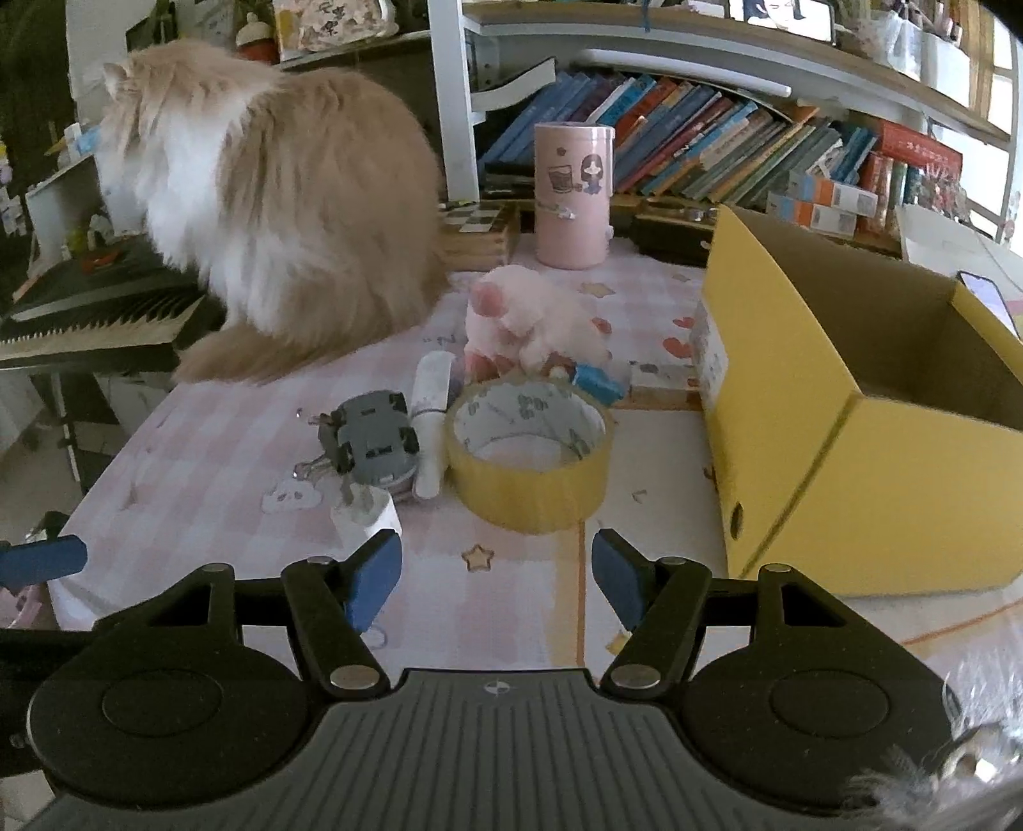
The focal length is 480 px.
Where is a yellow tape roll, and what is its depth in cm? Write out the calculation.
Pixel: (523, 500)
Opposite edges: (446, 446), (609, 465)
Apparent size = sqrt((609 - 446)^2 + (465 - 446)^2) = 164 px
Actual size: about 8.4 cm
Depth = focal length * actual size / apparent size = 480 * 8.4 / 164 = 24.6 cm
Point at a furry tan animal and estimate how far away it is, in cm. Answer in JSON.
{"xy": [296, 188], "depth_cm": 31.6}
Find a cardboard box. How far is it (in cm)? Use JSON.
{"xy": [804, 339], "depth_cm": 15.1}
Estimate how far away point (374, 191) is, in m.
0.347
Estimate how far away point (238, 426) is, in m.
0.329
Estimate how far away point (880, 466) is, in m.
0.131
